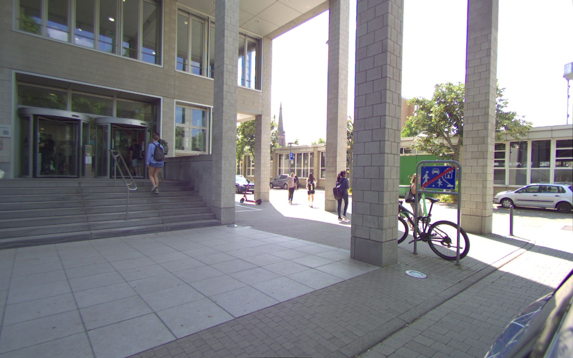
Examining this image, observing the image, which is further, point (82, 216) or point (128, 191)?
point (128, 191)

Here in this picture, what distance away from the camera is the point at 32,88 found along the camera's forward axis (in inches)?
508

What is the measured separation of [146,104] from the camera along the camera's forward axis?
1372cm

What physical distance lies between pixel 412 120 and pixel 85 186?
64.5ft

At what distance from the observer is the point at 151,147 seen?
9083mm

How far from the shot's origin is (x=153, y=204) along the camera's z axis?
8.59 meters

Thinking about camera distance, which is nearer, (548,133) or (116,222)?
(116,222)

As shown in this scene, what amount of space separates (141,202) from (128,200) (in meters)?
0.36

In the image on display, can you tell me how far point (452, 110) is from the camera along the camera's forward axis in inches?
799

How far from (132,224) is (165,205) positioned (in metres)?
1.31

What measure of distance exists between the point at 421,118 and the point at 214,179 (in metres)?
16.7

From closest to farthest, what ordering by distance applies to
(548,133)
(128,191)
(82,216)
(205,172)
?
(82,216), (128,191), (205,172), (548,133)

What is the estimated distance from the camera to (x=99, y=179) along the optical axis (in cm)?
1064

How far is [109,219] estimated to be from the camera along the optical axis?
7.57m

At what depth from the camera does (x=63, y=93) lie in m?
11.8

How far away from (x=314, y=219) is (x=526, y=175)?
20.0 m

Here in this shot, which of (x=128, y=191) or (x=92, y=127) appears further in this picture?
(x=92, y=127)

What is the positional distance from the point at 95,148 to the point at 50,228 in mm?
6771

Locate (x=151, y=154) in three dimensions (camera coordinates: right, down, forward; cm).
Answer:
(-402, -63, 908)

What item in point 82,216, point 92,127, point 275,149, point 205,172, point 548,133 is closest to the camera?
point 82,216

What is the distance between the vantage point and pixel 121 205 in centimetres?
830

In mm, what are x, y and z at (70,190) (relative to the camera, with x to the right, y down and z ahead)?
(-5781, 389, 8090)

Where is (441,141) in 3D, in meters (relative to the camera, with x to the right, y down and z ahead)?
(11.18, -2.30, 20.90)
